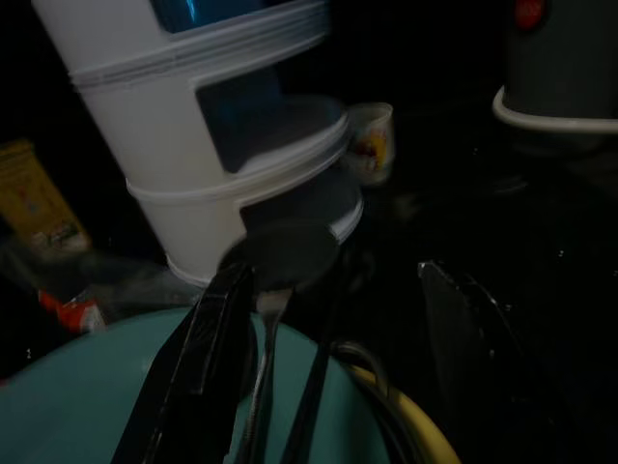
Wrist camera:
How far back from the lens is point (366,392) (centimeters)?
18.5

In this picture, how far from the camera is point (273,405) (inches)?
7.6

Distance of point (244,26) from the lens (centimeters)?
28.3

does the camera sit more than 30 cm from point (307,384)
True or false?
false

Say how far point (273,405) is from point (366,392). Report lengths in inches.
1.8

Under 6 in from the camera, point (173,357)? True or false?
true

